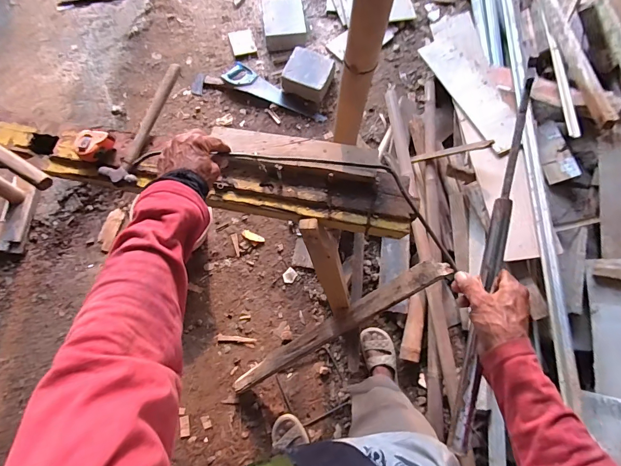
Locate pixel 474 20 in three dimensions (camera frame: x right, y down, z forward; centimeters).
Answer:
(83.4, -108.3, 180.0)

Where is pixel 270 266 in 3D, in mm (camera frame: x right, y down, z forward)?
(-170, 142, 1498)

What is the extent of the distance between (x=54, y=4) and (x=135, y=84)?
0.844 m

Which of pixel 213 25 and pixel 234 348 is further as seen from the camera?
pixel 213 25

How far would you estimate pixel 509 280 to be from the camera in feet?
1.578

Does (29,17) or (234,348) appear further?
(29,17)

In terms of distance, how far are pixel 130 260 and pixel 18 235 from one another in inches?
60.01

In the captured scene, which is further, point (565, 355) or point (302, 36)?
point (302, 36)

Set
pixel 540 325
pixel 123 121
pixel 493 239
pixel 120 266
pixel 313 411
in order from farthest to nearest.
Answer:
1. pixel 123 121
2. pixel 313 411
3. pixel 540 325
4. pixel 493 239
5. pixel 120 266

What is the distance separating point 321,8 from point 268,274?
1598mm

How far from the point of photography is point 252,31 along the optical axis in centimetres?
194.6

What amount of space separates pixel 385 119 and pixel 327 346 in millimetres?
1079

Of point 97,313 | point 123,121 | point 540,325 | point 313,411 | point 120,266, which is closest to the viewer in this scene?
point 97,313

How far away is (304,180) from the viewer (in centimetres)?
66.3

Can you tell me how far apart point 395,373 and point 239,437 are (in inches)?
24.43

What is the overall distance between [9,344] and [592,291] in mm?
2173

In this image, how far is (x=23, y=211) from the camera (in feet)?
4.842

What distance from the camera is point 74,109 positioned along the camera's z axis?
5.377 ft

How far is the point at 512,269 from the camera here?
1243 mm

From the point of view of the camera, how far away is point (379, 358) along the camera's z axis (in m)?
1.301

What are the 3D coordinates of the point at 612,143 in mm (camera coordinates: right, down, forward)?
(1096, -325, 1300)

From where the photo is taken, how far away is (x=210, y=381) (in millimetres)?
1348

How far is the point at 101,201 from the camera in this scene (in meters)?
1.557
